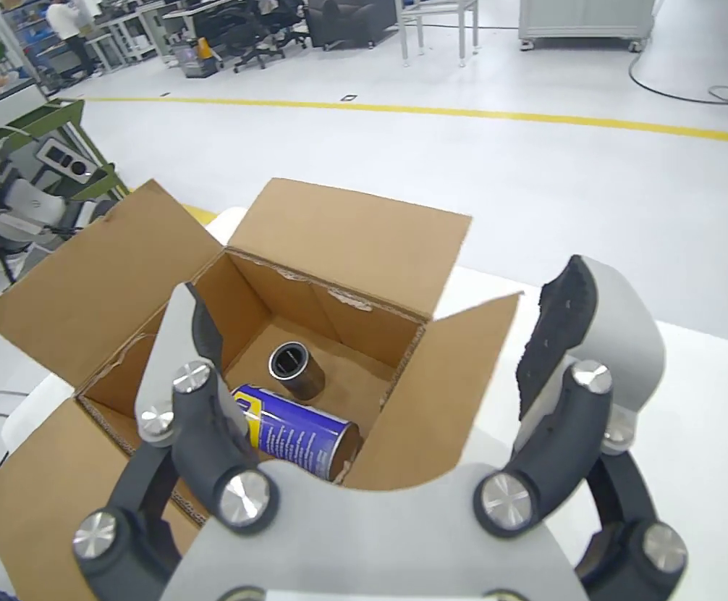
With the point at [725, 99] as zero, what's the depth of the point at [600, 35]? Use a full sentence. Relative to the point at [725, 99], the point at [600, 35] is further back by 0.60 meters.
depth check: the point at [286, 489] beyond the point at [92, 297]? (Y/N) N.
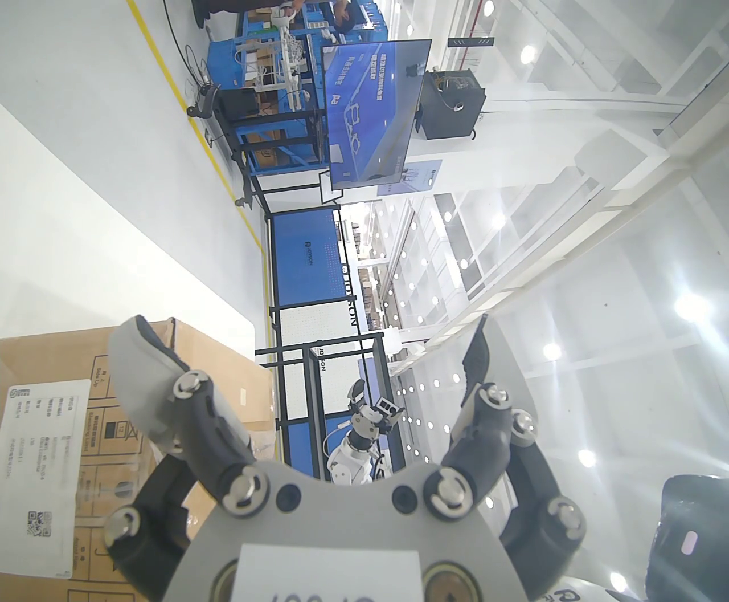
With the point at [265, 294] as zero, what's the depth of the point at [558, 188]? Use a full sentence. Relative to the point at [265, 294], the point at [558, 188] is further back by 0.91 meters.
depth check: the point at [283, 101] beyond the point at [595, 436]? (Y/N) N.
